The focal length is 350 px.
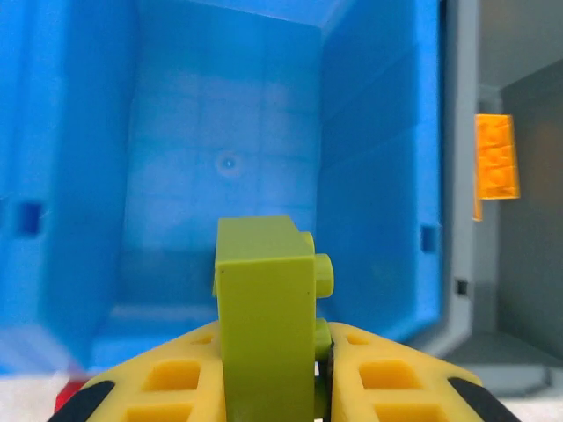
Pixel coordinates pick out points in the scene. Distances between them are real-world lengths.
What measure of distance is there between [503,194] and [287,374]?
0.845 feet

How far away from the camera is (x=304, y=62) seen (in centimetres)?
24.8

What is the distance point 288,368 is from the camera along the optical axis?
0.071 meters

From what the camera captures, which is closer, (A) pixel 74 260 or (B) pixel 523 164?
(A) pixel 74 260

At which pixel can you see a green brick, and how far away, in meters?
(268, 300), 0.066 meters

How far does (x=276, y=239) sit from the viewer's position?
0.075 metres

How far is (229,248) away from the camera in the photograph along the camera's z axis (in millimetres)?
70

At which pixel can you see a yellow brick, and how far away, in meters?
(494, 158), 0.258 meters

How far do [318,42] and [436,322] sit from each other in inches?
8.07

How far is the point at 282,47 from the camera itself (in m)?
0.244

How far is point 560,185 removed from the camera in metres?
0.235

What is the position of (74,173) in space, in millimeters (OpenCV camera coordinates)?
(-74, -14, 126)

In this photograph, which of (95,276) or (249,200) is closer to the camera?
(95,276)

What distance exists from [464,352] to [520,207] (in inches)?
4.75

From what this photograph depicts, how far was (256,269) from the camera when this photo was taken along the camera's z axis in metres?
0.064

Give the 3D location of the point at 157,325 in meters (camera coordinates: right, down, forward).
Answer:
(-0.062, 0.059, 0.178)

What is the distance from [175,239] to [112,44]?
0.113 m

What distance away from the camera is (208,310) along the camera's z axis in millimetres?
218
